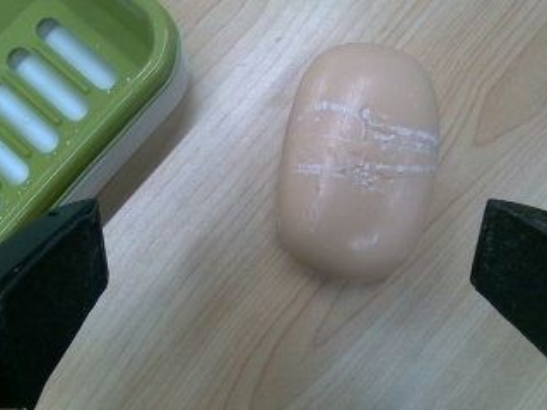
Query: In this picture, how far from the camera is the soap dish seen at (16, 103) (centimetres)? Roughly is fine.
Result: Approx. 15 centimetres.
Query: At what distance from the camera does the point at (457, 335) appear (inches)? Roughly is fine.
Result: Approx. 6 inches.
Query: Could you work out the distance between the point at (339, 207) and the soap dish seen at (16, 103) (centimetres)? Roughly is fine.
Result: Approx. 14 centimetres.
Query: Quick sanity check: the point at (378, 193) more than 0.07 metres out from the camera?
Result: Yes.
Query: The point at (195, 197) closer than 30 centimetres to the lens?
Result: Yes.
